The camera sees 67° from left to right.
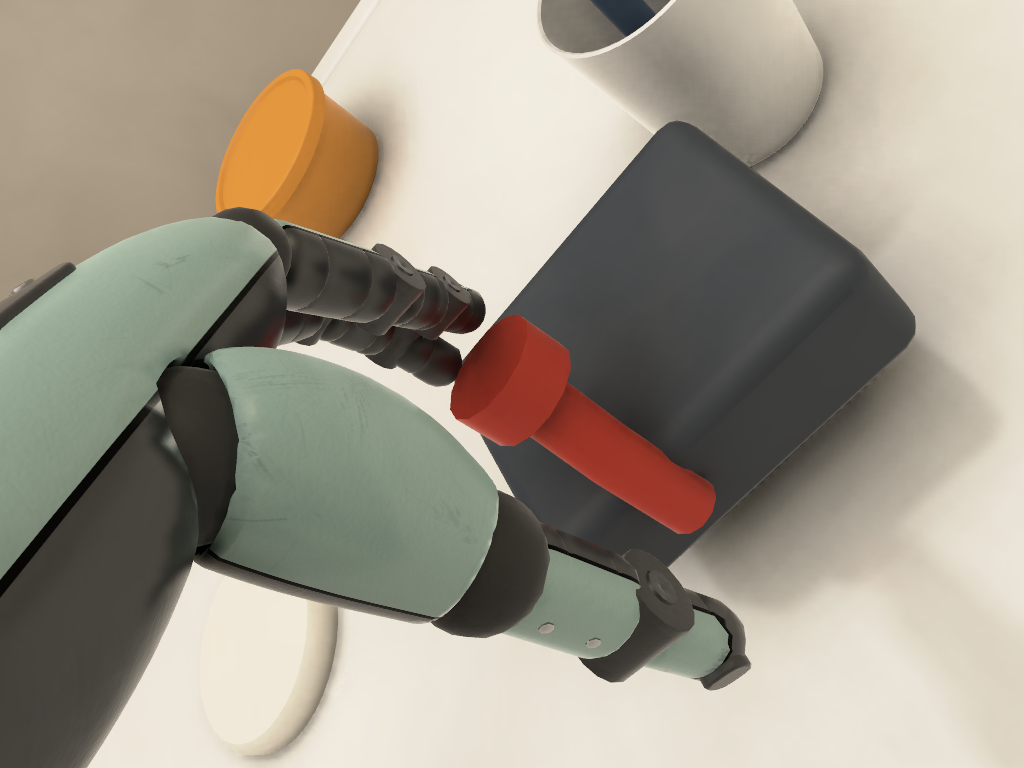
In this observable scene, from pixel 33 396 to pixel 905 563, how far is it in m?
0.22

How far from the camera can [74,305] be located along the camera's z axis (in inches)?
3.00

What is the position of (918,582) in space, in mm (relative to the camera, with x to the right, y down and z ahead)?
(111, 54, 209)

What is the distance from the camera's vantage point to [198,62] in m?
1.94

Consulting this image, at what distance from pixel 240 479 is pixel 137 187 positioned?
229.7cm

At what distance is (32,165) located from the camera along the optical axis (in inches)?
76.25

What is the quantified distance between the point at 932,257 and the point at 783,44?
0.08 meters

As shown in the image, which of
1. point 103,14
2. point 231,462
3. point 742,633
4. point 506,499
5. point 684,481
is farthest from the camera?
point 103,14

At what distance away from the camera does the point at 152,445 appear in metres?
0.07

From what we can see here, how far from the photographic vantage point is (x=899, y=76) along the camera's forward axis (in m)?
0.26

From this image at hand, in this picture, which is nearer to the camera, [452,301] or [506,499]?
[506,499]

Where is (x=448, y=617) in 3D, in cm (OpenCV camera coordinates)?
(-0.8, 2.8, 9.3)

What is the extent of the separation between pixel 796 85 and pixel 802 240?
0.365 feet

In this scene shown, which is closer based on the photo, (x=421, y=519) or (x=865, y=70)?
(x=421, y=519)

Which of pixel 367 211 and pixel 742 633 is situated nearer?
pixel 742 633

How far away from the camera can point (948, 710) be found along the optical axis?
196 millimetres

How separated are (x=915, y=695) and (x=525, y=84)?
32.2 cm

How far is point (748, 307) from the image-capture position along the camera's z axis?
183 mm

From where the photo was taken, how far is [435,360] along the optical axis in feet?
0.61

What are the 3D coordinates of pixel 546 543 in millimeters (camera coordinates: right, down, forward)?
(4, 21, 99)

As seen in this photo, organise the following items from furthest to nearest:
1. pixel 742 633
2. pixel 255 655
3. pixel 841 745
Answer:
pixel 255 655, pixel 841 745, pixel 742 633

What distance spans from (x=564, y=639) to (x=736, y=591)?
157 millimetres

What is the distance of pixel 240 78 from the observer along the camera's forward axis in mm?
2004
